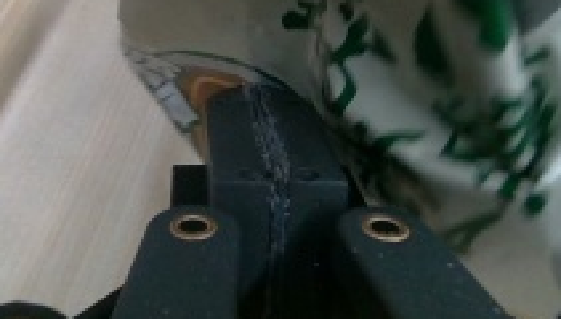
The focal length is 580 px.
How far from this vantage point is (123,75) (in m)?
0.189

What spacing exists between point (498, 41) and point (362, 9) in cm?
1.8

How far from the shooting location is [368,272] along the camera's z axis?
6.8cm

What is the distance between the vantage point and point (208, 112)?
0.096 metres

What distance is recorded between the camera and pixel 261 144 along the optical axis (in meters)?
0.087

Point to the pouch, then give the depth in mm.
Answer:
(384, 6), 79 mm

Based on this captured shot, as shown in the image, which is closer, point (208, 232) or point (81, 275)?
point (208, 232)

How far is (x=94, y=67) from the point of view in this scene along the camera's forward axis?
0.188 m

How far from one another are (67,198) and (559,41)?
133 mm

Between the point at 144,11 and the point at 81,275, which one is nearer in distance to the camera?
the point at 144,11

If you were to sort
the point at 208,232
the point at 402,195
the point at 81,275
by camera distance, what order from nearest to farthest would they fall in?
the point at 208,232, the point at 402,195, the point at 81,275

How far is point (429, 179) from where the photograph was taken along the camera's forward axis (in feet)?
0.289

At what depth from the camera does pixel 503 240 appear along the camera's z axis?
9.1cm

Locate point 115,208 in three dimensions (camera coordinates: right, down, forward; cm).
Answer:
(-4.9, 1.5, 16.8)

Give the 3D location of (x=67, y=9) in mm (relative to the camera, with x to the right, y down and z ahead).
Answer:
(-76, -54, 196)

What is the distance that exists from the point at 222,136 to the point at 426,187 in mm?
31

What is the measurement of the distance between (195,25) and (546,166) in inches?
2.22

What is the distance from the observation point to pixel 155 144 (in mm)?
180
